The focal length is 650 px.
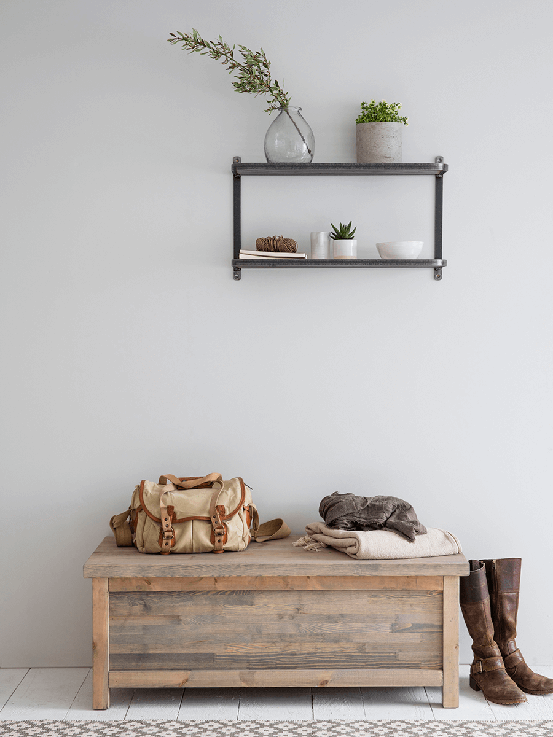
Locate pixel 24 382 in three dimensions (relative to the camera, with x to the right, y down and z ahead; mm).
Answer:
(-917, 50, 2385)

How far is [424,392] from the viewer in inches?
95.0

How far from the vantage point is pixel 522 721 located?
199cm

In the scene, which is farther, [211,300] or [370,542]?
[211,300]

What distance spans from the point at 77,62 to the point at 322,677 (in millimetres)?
2263

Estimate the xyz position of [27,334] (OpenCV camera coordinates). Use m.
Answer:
(-0.91, -0.12, 2.38)

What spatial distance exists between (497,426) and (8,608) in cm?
191

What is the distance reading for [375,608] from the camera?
2.03 meters

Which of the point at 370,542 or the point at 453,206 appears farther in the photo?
the point at 453,206

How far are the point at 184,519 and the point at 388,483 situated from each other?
2.56ft

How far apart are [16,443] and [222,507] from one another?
85 centimetres

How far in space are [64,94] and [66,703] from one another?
2085mm

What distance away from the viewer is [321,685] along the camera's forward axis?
80.0 inches

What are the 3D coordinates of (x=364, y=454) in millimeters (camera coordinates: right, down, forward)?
(325, 316, 2408)

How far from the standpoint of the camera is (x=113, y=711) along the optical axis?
2.04 meters

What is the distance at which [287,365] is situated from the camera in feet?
7.90

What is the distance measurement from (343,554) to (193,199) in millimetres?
1347

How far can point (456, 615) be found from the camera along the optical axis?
202cm

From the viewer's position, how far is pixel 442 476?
7.90 feet

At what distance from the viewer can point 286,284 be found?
2396 mm
